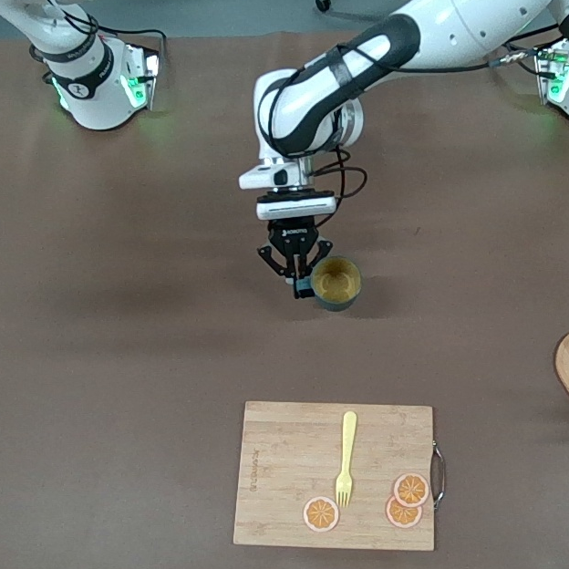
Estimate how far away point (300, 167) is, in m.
0.951
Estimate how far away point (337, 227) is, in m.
1.198
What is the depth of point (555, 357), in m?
1.088
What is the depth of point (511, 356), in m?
1.101
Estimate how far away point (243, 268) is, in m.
1.171
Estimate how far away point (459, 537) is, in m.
0.994
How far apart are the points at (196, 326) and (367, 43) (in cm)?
61.3
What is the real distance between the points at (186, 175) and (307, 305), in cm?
38.8
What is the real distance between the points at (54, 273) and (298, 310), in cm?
48.7
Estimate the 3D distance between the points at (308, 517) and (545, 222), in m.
0.717
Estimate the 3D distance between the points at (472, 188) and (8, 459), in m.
1.007
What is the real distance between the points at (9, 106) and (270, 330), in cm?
79.2
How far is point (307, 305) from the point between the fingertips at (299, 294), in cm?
10.5
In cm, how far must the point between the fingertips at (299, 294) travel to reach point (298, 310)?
10.5
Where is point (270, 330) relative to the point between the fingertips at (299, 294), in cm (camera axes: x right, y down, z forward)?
-6.1, 6.5, 8.6
